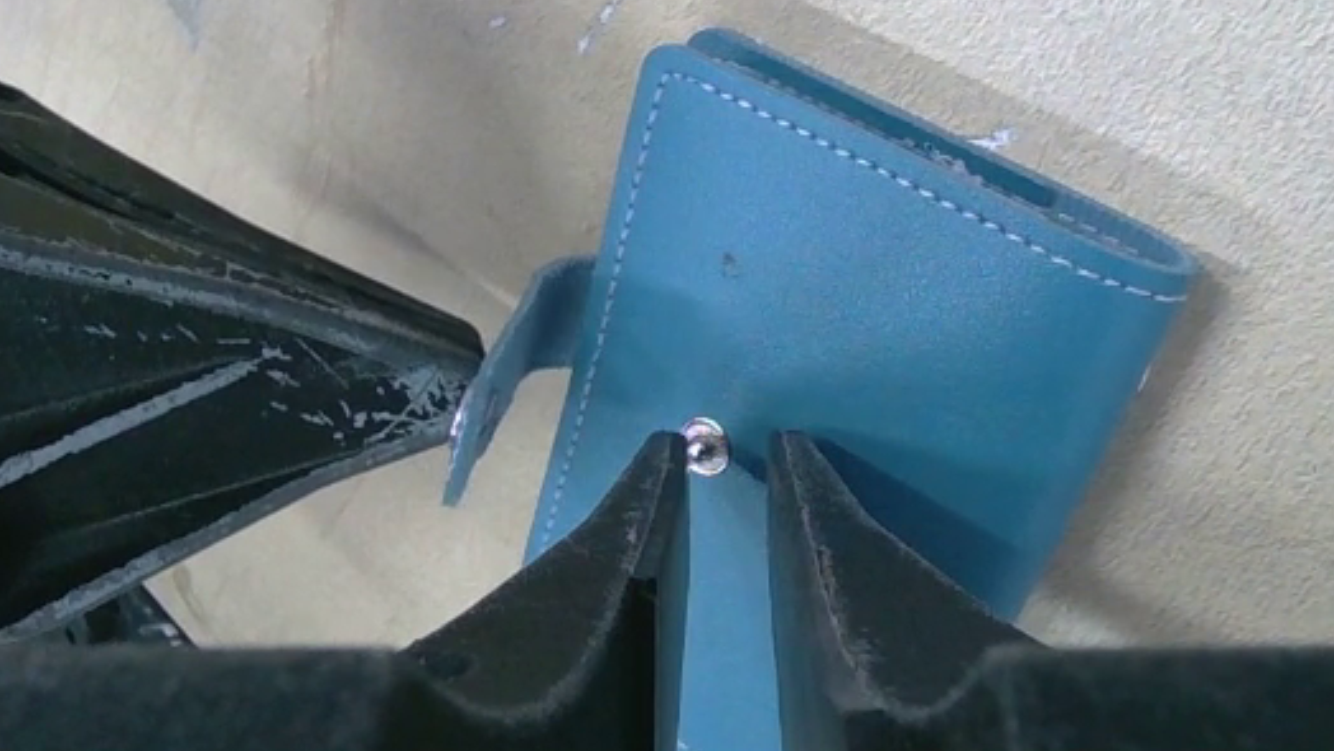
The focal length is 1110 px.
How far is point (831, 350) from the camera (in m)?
0.144
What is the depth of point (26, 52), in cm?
28.8
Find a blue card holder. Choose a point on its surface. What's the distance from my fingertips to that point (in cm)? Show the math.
Where the fingertips would meet: pixel (726, 452), depth ≈ 15.0 cm
Blue card holder: pixel (856, 288), depth ≈ 14.0 cm
Forward = object depth - fingertip depth = 14.0 - 15.0 = -1.0 cm
Right of the fingertips ≈ 1.6 cm
Down from the fingertips ≈ -2.2 cm
Total distance = √(forward² + right² + down²) = √((-1.0)² + 1.6² + (-2.2)²) = 2.9 cm
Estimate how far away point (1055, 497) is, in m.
0.135
